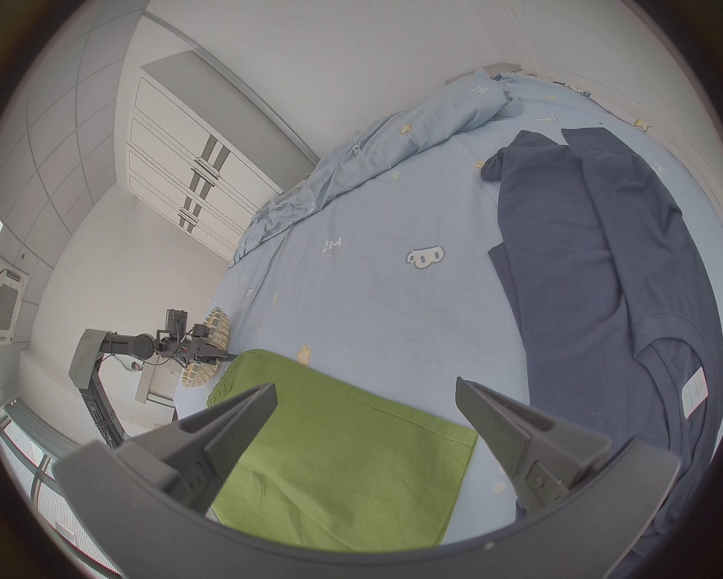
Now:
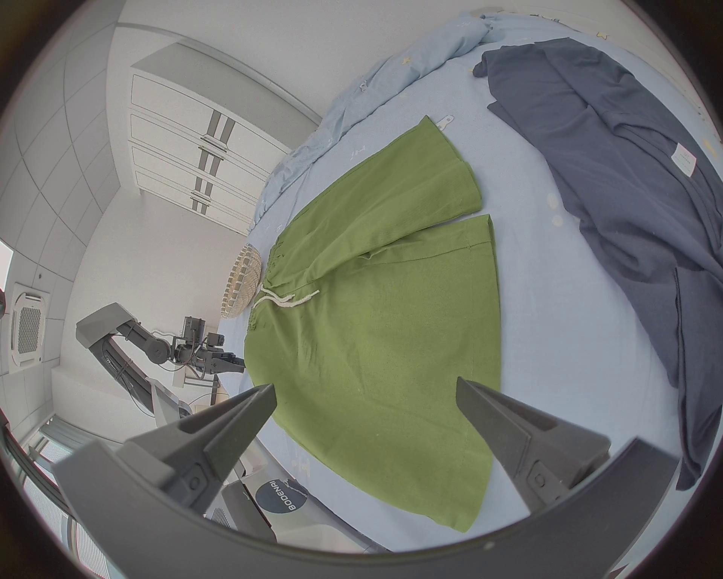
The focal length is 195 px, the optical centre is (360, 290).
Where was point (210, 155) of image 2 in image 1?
[202, 179]
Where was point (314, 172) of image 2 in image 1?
[291, 239]
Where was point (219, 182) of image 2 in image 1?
[208, 206]
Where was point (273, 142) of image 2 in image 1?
[265, 179]
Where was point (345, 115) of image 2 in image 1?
[332, 181]
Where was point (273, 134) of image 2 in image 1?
[267, 171]
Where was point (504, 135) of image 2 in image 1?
[496, 316]
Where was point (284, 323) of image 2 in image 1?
hidden
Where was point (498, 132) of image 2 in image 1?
[490, 308]
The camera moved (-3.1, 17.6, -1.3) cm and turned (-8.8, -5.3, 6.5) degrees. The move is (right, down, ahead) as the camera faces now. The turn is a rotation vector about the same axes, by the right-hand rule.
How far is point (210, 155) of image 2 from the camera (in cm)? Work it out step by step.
Same point in image 1: (202, 179)
Lens distortion: too large to triangulate
Depth by eye ~ 112.6 cm
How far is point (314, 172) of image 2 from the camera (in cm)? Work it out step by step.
Same point in image 1: (291, 239)
Lens distortion: too large to triangulate
Depth by eye ~ 61.5 cm
